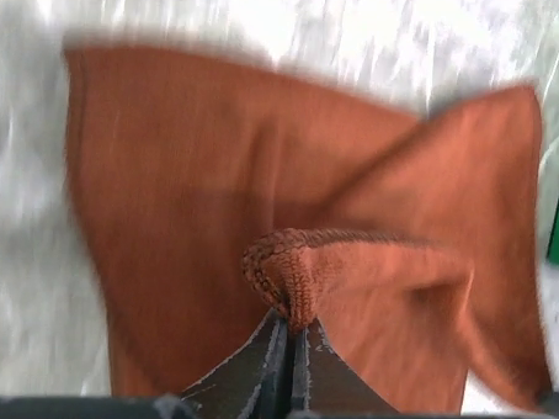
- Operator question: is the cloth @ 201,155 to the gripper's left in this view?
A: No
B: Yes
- B
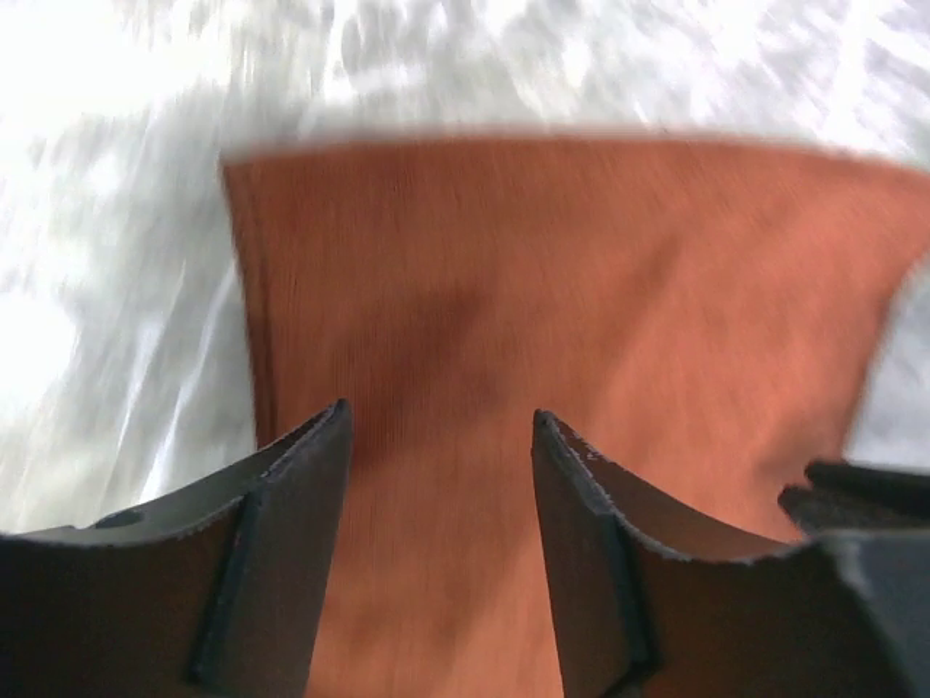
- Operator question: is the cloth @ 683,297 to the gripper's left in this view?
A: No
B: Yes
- A
